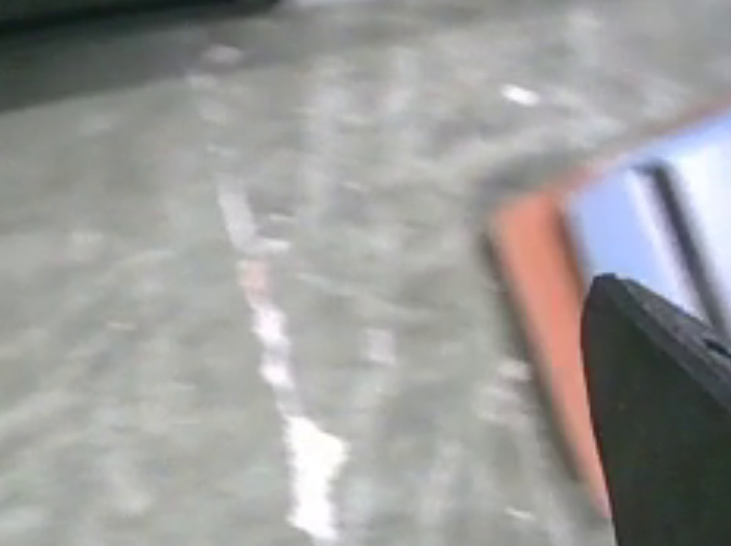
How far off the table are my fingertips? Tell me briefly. The tips are 20.5 cm up.
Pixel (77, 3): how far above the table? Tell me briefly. It's 3.5 cm up.
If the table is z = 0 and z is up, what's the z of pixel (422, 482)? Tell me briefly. Its height is 0.0 cm.
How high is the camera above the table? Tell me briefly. It's 33.8 cm up.
